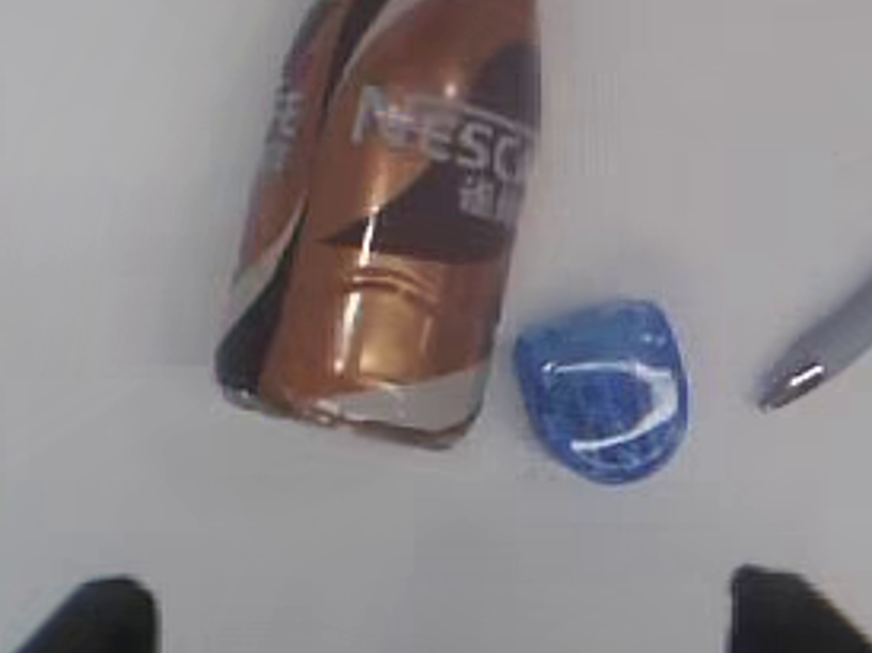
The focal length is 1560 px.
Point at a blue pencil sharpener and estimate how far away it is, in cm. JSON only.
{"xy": [606, 390], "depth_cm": 35.6}
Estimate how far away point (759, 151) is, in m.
0.379
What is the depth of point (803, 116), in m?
0.380
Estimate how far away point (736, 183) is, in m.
0.379
